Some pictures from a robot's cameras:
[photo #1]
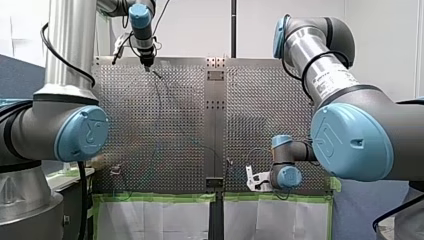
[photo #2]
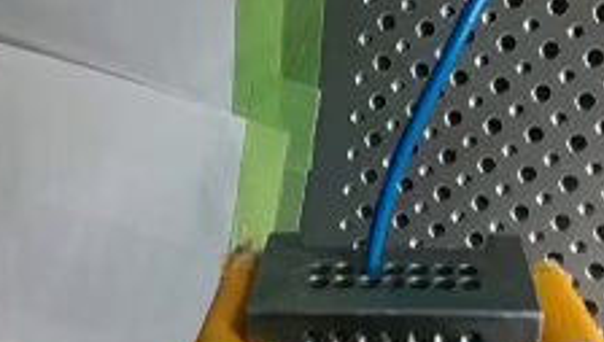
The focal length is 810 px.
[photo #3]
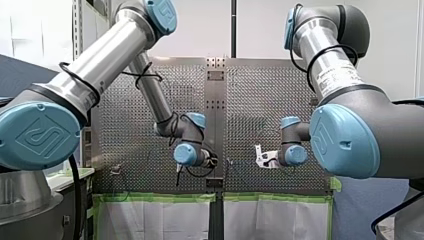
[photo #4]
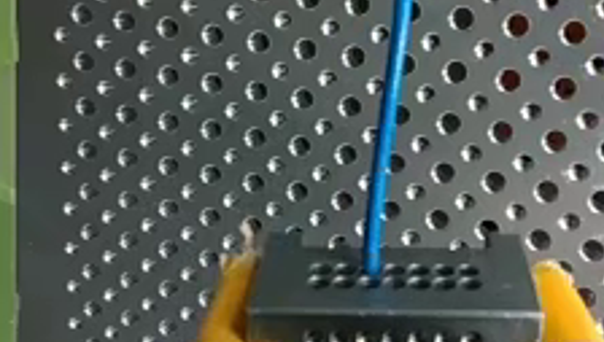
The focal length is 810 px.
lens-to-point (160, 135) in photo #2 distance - 47.7 centimeters.
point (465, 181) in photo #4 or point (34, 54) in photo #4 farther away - Point (34, 54) in photo #4.
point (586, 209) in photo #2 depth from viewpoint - 37.3 centimeters.
